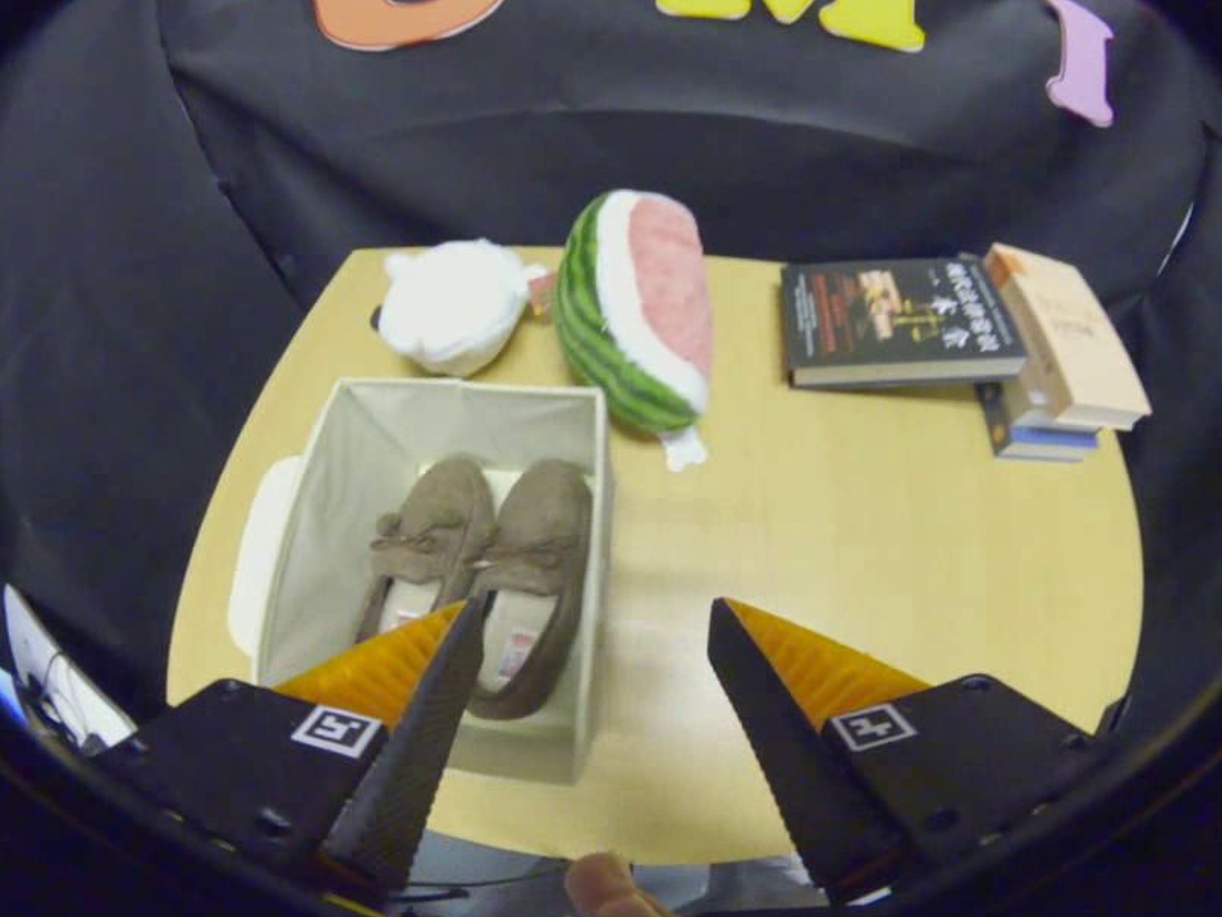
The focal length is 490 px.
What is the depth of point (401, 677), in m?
0.089
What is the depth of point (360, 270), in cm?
70.0
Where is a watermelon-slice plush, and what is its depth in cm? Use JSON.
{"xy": [633, 299], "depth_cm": 39.8}
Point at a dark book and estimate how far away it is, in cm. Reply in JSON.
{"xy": [896, 322], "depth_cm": 45.4}
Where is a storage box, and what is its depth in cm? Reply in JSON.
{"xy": [395, 424], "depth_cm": 35.1}
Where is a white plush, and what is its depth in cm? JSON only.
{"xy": [456, 299], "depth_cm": 45.9}
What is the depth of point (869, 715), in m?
0.063
